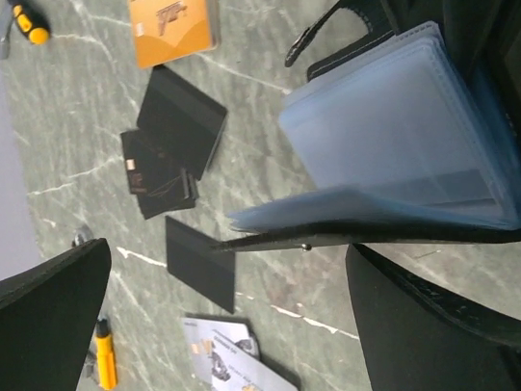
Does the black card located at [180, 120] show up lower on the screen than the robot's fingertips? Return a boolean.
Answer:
False.
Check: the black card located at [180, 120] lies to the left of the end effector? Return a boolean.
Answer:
True
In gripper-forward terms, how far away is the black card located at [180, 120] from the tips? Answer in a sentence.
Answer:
In the gripper's forward direction, the gap from the tips to the black card located at [180, 120] measures 14.7 cm.
